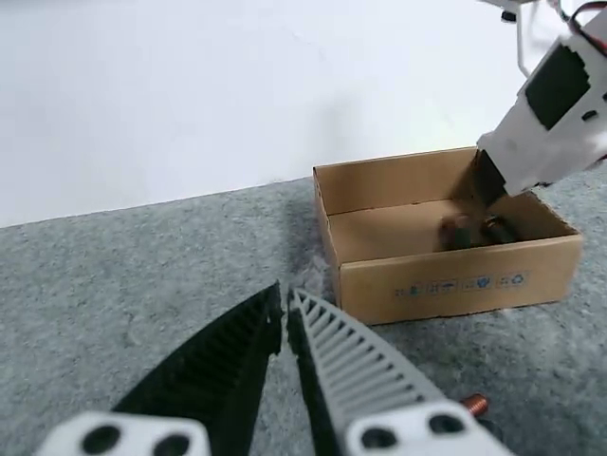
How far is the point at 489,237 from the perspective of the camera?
33.9 centimetres

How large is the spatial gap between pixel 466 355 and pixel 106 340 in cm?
23.7

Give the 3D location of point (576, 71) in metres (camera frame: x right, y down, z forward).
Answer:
(0.118, -0.068, 0.185)

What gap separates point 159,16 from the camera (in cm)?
38.1

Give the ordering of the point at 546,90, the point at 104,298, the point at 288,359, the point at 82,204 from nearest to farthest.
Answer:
the point at 546,90 < the point at 288,359 < the point at 104,298 < the point at 82,204

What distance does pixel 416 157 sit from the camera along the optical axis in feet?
1.249

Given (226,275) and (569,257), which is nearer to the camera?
(569,257)

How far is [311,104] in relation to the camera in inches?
17.30

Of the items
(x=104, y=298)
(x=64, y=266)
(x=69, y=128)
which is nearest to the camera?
(x=104, y=298)

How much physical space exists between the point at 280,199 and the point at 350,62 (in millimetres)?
153

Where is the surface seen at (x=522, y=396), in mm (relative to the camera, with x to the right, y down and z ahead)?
(118, 91, 232)

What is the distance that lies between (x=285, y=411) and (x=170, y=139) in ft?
0.994

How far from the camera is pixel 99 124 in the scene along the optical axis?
0.419m

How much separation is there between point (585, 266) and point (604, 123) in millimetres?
164

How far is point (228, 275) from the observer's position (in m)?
0.347

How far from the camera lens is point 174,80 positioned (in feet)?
1.341

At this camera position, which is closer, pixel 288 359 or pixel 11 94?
pixel 288 359

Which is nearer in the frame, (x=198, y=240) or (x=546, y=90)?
(x=546, y=90)

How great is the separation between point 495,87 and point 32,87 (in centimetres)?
46.2

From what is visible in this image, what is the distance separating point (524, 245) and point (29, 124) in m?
0.436

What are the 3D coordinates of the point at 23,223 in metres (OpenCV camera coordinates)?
(-0.298, -0.005, 0.456)

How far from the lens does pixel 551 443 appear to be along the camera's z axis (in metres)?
0.209

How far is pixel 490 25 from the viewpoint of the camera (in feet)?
1.409
